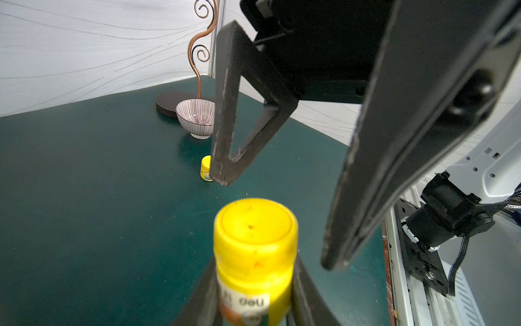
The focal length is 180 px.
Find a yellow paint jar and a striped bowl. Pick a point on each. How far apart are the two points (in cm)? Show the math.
Yellow paint jar: pixel (256, 226), depth ≈ 6.8 cm
Striped bowl: pixel (196, 111), depth ≈ 45.1 cm
Gap in the image plane ≈ 20.0 cm
Depth gap = 45.1 - 6.8 = 38.3 cm
Straight-line distance = sqrt(gap in the image plane^2 + depth gap^2) = sqrt(20.0^2 + 38.3^2) = 43.2 cm
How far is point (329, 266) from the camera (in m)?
0.069
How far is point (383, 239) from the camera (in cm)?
35.6
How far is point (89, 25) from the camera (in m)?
0.389
